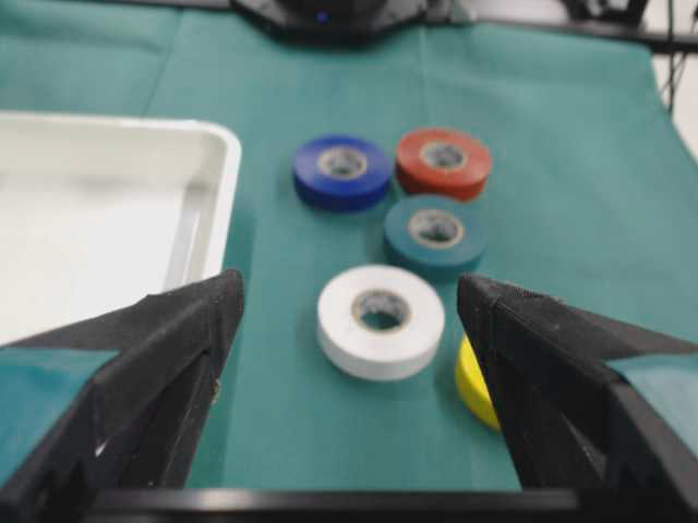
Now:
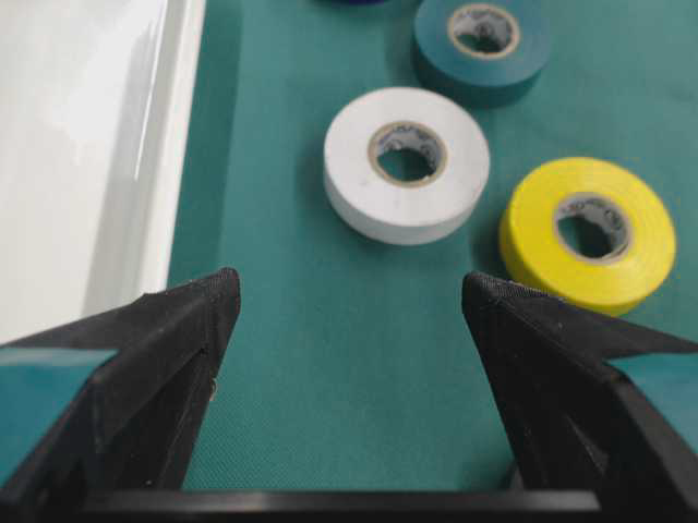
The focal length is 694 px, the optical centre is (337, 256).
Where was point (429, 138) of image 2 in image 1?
[397, 301]
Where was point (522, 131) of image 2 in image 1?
hidden
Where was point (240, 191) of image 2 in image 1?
[252, 342]
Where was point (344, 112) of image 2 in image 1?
[332, 281]
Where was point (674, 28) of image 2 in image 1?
[583, 229]
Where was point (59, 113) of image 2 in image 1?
[114, 286]
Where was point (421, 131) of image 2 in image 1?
[391, 296]
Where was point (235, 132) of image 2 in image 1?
[249, 300]
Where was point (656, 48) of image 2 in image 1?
[570, 242]
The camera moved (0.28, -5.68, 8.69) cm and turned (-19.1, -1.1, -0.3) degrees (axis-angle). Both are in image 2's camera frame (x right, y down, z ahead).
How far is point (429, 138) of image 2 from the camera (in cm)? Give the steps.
Match in image 1: (397, 301)
Lens distortion: small
Corrected for the turn = (397, 301) rotated by (19.1, 1.1, 0.3) degrees = (413, 65)
Disparity in y = 65 - 138 = -73 px
Pixels from centre = 65 - 256 = -191 px
Depth = (focal length * move down - pixels from centre * move ahead) / disparity = (694 * (-5.68) - (-191) * 8.69) / (-73) = (-3941.92 - (-1659.79)) / (-73) = -2282.13 / (-73) = 31.3 cm
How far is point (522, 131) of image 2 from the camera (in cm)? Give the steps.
Match in image 1: hidden, so can't triangulate
Depth by eye: about 34.9 cm
